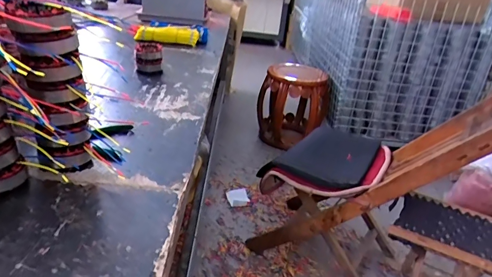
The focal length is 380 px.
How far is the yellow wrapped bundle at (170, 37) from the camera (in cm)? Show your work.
Edges: (136, 31), (199, 38)
Physical size ≈ 25.9 cm
Size in the image = √((199 − 136)² + (38 − 31)²) = 63 px
Depth = focal length × physical size / size in the image = 380 × 25.9 / 63 = 156.2 cm
